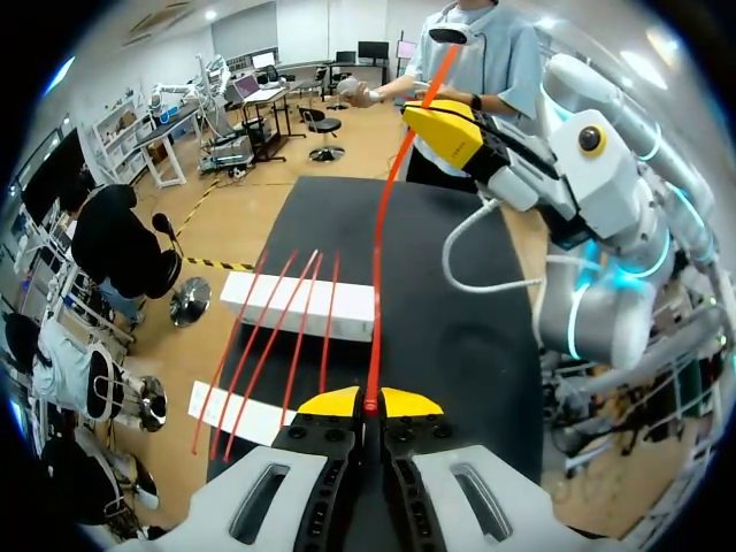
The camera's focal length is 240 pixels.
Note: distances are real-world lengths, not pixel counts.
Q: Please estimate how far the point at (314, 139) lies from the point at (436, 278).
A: My estimate is 269.3 cm.
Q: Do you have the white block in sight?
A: Yes.
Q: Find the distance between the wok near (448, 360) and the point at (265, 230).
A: I don't see any wok in this image.
